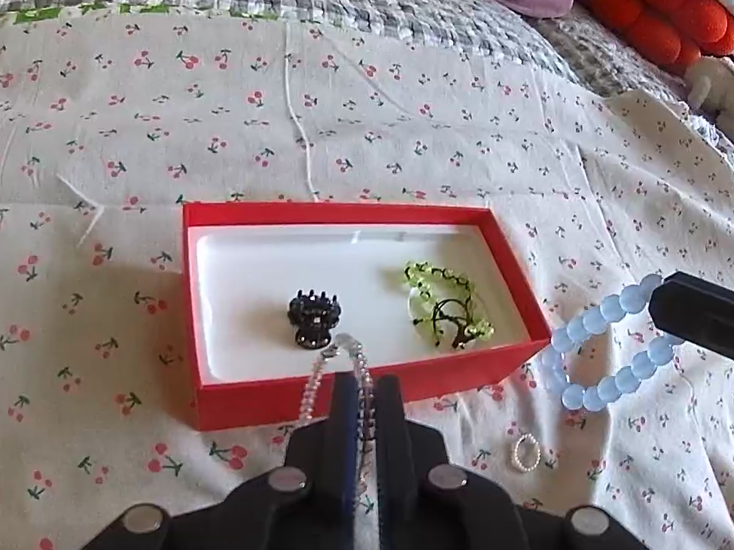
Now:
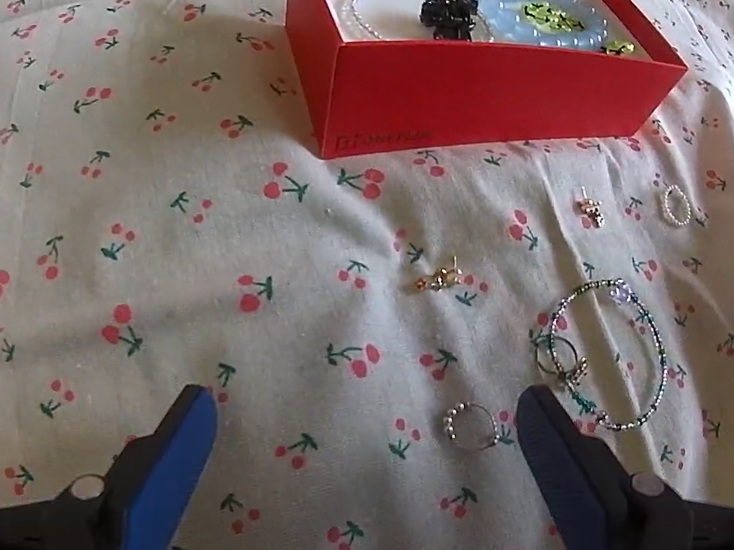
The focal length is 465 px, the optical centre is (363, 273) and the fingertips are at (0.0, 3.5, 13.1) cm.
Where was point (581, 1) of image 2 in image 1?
[467, 251]
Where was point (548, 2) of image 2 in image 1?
[431, 259]
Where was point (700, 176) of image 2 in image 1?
[561, 415]
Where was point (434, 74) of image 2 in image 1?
[284, 394]
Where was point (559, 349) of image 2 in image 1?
out of view
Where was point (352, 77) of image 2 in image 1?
[213, 400]
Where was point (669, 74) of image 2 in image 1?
[529, 349]
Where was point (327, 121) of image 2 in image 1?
[197, 417]
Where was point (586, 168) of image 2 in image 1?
[437, 430]
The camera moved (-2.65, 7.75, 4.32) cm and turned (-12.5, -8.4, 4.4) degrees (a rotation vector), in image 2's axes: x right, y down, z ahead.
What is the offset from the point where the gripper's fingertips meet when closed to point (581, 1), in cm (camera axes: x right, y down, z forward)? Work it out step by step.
Match in image 1: (467, 251)
Lens distortion: too large to triangulate
Estimated depth ≈ 20.0 cm
Right of the camera ≈ 11.8 cm
Down from the camera ≈ -14.7 cm
From the fingertips = (right, down, depth) − fingertips = (11.8, -14.7, 20.0) − (0.0, 3.5, 13.1) = (11.8, -18.2, 6.9) cm
Between the fingers? no
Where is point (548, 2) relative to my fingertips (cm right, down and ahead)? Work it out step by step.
Match in image 1: (431, 259)
Lens distortion: too large to triangulate
Estimated depth ≈ 19.6 cm
Right of the camera ≈ 9.5 cm
Down from the camera ≈ -13.9 cm
From the fingertips = (right, down, depth) − fingertips = (9.5, -13.9, 19.6) − (0.0, 3.5, 13.1) = (9.5, -17.4, 6.5) cm
Between the fingers? no
